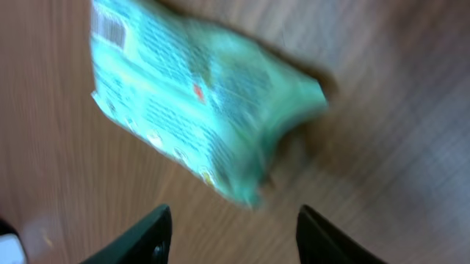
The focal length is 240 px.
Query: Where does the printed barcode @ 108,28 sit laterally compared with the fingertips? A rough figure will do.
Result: 66 mm to the left
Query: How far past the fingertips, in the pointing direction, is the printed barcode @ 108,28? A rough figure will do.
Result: 64 mm
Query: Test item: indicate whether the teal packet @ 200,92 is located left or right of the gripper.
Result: left
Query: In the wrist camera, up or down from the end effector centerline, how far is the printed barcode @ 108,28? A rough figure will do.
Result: 69 mm up
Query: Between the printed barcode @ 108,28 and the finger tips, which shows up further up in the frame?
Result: the printed barcode @ 108,28
